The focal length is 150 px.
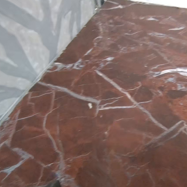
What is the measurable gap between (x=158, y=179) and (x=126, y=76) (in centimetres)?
14.0

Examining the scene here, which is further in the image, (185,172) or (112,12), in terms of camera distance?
(112,12)

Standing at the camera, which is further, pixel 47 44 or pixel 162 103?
pixel 47 44

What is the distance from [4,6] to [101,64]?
0.16 m

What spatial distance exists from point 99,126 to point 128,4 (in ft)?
0.99

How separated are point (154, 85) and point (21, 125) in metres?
0.18

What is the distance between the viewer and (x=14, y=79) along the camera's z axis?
0.30 m

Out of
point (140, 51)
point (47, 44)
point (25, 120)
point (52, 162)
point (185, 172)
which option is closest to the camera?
point (185, 172)

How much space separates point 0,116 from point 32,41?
13.6cm

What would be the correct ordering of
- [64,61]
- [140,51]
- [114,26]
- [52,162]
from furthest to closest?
1. [114,26]
2. [64,61]
3. [140,51]
4. [52,162]

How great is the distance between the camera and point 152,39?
0.870ft

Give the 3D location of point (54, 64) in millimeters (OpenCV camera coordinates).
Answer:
(-60, -44, 276)

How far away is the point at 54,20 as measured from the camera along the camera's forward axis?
0.35 m

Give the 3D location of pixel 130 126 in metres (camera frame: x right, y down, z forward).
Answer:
(0.045, 0.039, 0.176)

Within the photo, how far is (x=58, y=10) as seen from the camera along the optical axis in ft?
1.16

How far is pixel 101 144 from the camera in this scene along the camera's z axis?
0.17 meters

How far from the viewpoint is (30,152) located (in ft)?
0.63

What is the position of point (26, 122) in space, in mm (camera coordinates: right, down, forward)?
(-81, 35, 219)

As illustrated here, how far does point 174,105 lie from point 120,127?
76 mm

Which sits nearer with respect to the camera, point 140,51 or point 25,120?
point 25,120

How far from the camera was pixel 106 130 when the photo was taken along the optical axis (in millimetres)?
182

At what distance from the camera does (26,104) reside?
237 millimetres

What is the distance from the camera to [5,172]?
185mm
